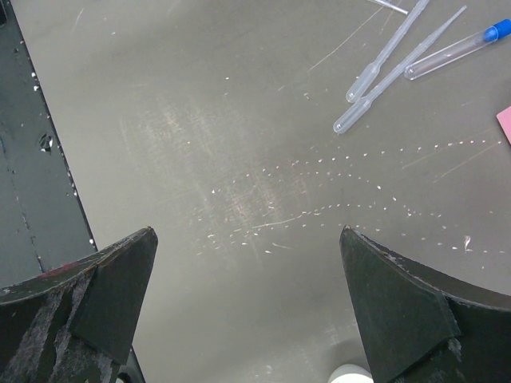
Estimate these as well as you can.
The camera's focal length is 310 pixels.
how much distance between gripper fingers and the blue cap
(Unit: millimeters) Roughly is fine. 274 mm
